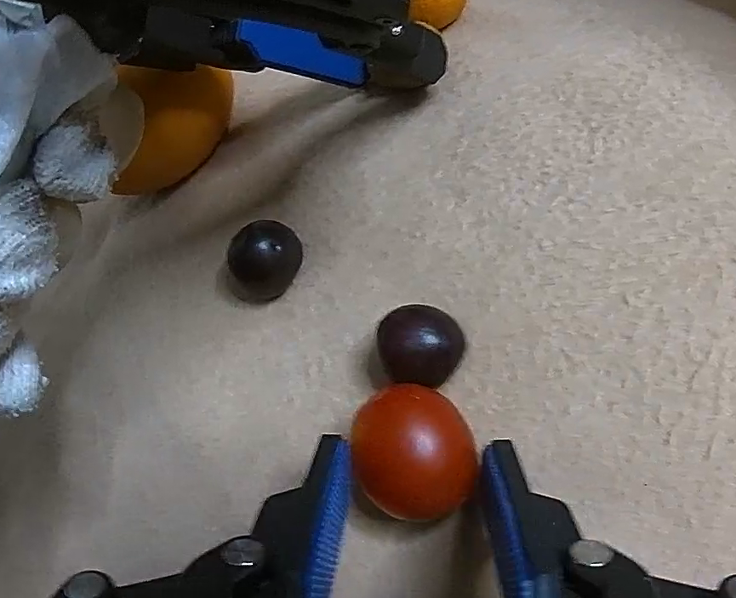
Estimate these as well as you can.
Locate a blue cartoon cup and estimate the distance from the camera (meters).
I can't answer that: there isn't a blue cartoon cup in the photo.
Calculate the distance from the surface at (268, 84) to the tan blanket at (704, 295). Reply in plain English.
Straight line: 0.187m.
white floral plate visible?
No.
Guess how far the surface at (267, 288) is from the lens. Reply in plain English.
About 0.166m.
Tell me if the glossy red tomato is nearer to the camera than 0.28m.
Yes.
